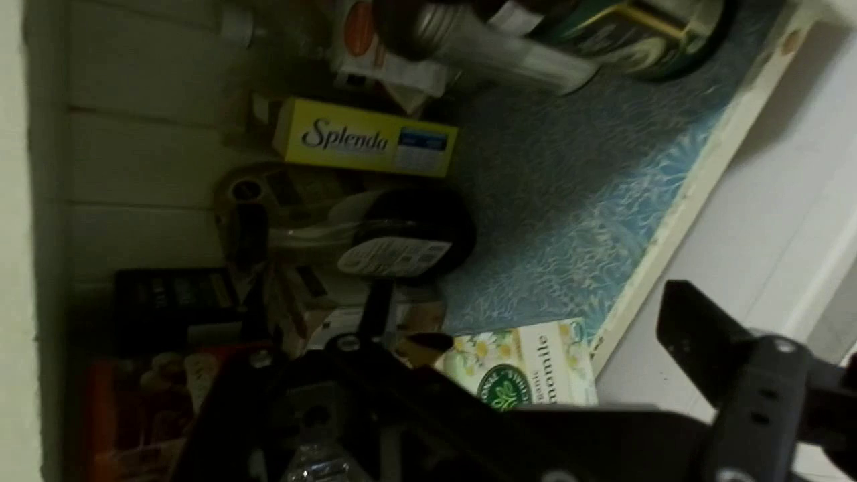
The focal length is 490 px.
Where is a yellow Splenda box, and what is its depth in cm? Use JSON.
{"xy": [364, 140], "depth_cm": 38.4}
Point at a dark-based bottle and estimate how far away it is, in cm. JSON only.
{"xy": [414, 234], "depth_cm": 37.1}
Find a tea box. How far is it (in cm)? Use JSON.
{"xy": [522, 361], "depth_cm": 28.3}
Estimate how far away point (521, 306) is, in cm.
36.8
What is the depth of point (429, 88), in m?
0.344
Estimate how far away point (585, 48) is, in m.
0.223
